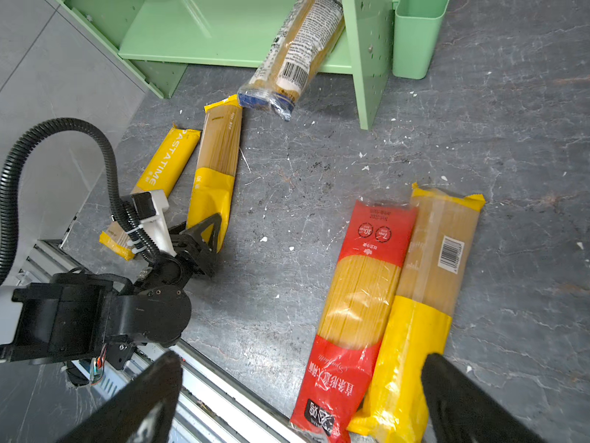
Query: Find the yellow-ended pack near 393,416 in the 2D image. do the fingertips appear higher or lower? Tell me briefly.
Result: The fingertips are higher in the 2D image.
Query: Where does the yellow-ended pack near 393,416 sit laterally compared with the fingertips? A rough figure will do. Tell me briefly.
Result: Probably 91 millimeters right.
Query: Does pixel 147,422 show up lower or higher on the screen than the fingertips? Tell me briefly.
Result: In the photo, pixel 147,422 appears lower than the fingertips.
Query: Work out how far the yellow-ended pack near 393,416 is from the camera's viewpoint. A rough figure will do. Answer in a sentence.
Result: I'd estimate 258 millimeters.
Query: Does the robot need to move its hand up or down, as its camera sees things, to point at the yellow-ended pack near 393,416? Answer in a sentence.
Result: Shift down.
